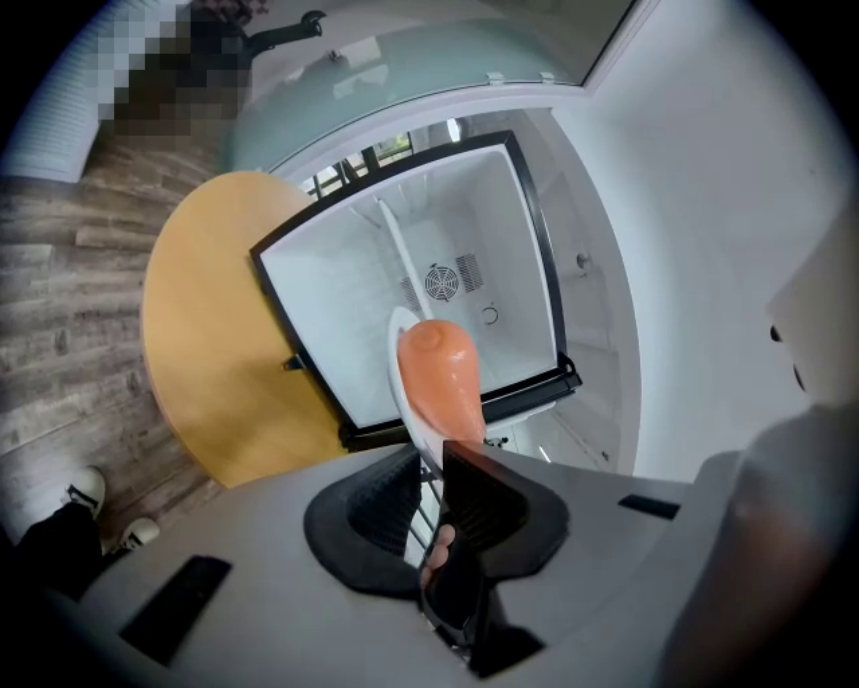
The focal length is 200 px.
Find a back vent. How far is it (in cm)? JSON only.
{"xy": [466, 264], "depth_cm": 47.2}
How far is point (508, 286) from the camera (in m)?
0.430
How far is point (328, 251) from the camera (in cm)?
41.4
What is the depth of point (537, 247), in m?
0.267
